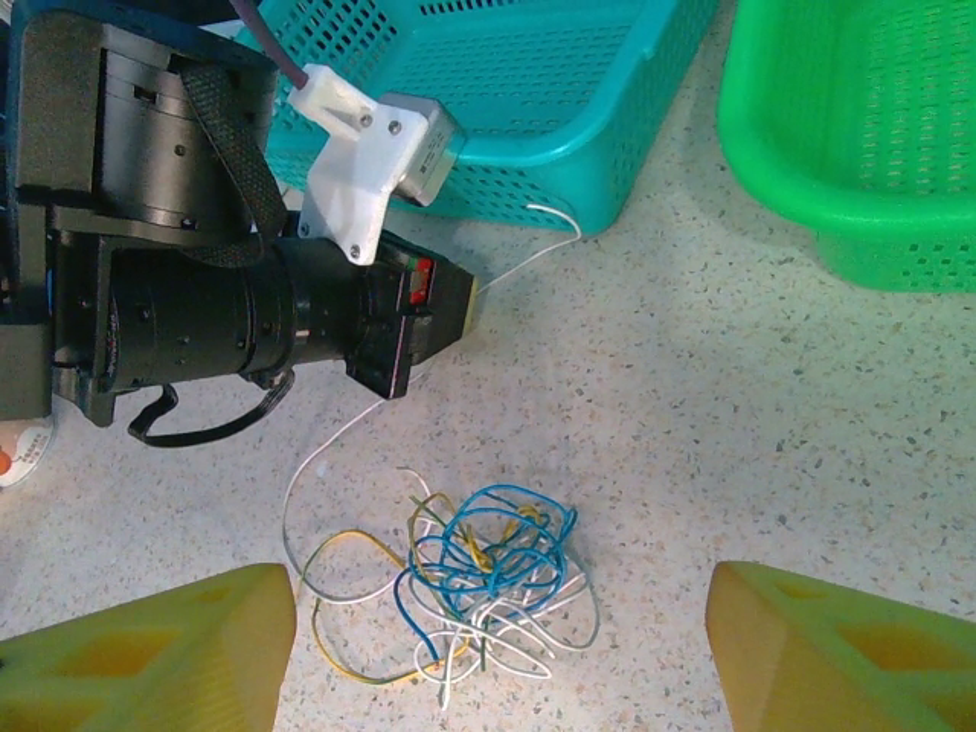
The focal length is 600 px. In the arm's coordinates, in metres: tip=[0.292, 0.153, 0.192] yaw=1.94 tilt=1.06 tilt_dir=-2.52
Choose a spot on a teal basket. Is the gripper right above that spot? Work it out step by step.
Teal basket: at (557, 87)
Where the gripper would land: (692, 675)
Gap right in the image ≈ -0.024 m
Gap up in the image ≈ 0.370 m
Image right, in the arm's axes = (cos(yaw), sin(yaw)) = (cos(1.94), sin(1.94)) = (-0.361, 0.933)
Image up, in the arm's axes = (-sin(yaw), cos(yaw)) = (-0.933, -0.361)
Move = gap right × image right + gap up × image up = -0.024 × (-0.361, 0.933) + 0.370 × (-0.933, -0.361) = (-0.337, -0.156) m
Goal = tip + move = (0.292, 0.153) + (-0.337, -0.156) = (-0.045, -0.003) m
Distance to move = √((-0.337)² + (-0.156)²) = 0.371 m
Lined up (within 0.02 m)? 0.371 ≥ 0.02, so no
